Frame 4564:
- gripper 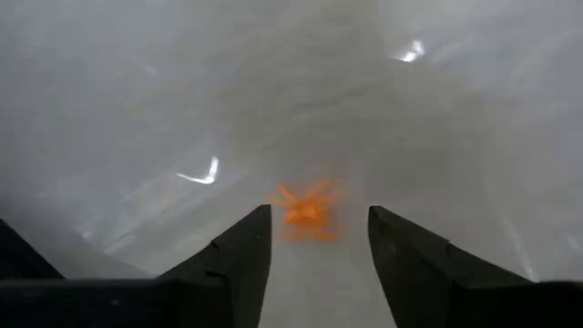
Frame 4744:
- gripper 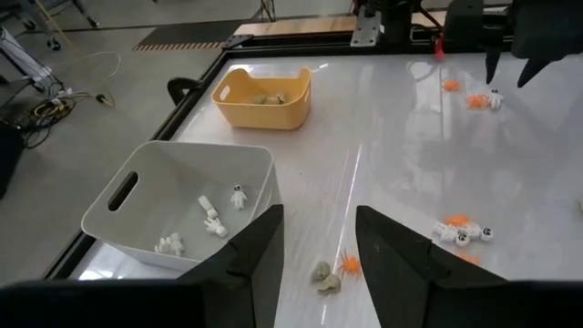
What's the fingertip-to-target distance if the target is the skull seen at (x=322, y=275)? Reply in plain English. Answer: Approximately 8.6 inches.
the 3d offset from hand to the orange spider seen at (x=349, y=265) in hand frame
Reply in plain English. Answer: It's 1.9 inches right, 5.9 inches down and 6.4 inches forward.
